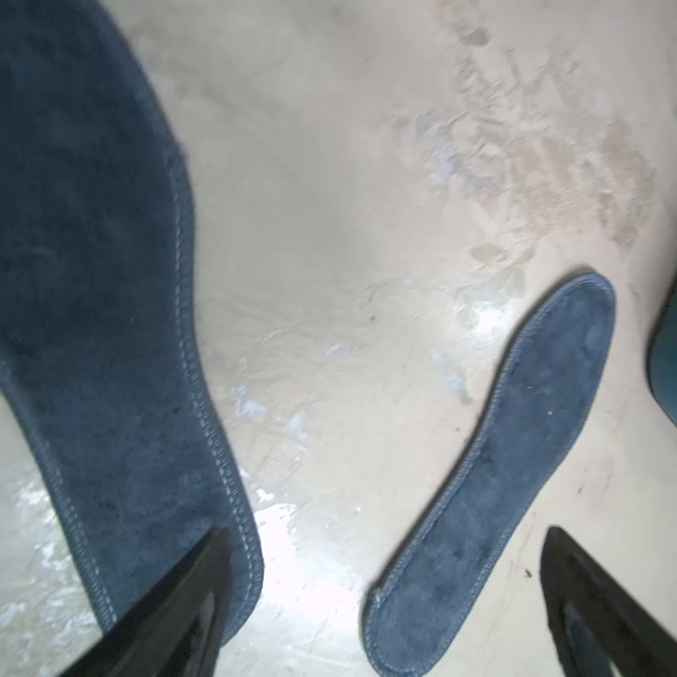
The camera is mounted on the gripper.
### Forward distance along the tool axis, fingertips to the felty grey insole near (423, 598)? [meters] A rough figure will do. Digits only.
0.06

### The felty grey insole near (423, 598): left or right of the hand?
right

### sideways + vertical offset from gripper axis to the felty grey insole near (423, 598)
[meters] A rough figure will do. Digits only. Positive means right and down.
(0.02, 0.13)

